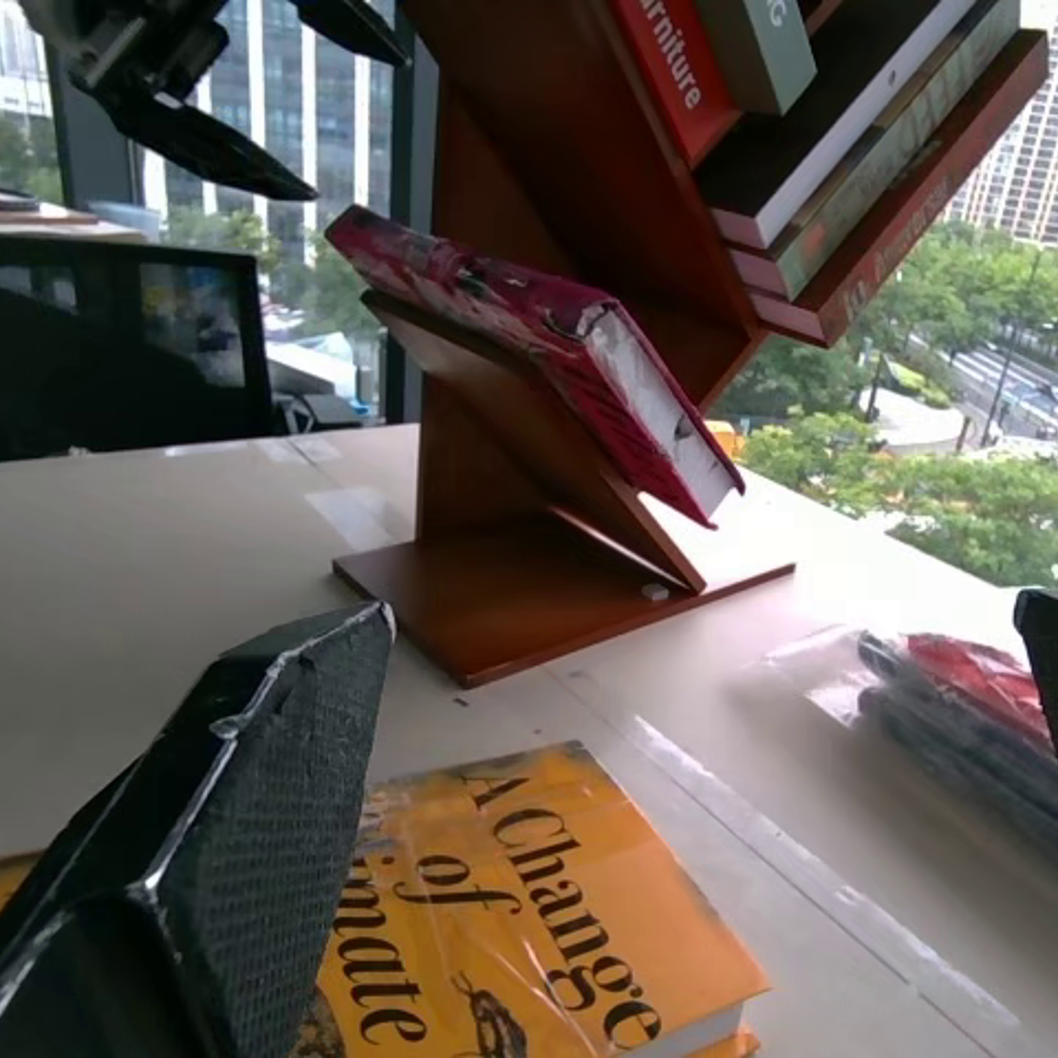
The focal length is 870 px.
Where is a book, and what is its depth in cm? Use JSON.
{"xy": [536, 329], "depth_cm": 34.6}
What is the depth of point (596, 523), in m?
0.569
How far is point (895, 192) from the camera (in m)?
0.439
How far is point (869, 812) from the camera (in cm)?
37.9
